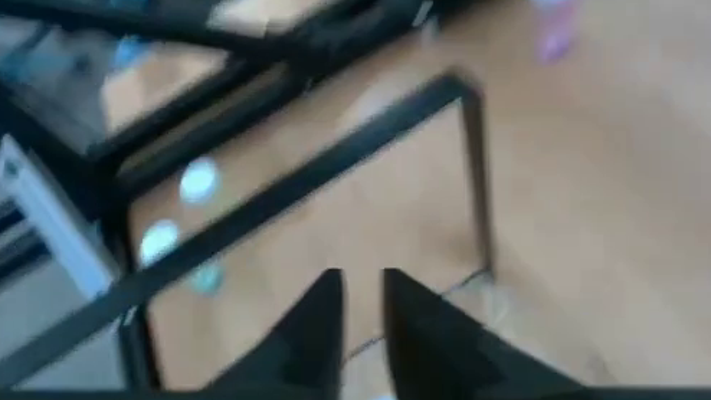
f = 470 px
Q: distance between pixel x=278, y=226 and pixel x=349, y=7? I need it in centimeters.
20.6 cm
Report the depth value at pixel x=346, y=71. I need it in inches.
16.0 in
